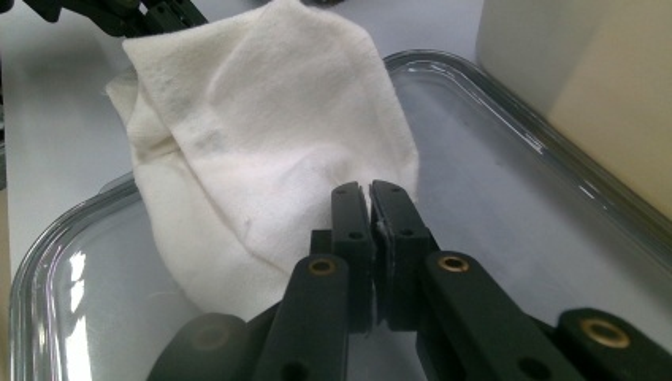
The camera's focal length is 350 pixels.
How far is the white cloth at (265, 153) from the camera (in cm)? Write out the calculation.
True size ≈ 8.8 cm
Opposite edges: (141, 194), (401, 110)
Size in the image = √((401 − 141)² + (194 − 110)²) = 273 px
Depth = focal length × true size ÷ size in the image = 350 × 8.8 ÷ 273 = 11.3 cm
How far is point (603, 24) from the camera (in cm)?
9.8
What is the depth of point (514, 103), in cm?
14.2
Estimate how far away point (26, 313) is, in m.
0.117
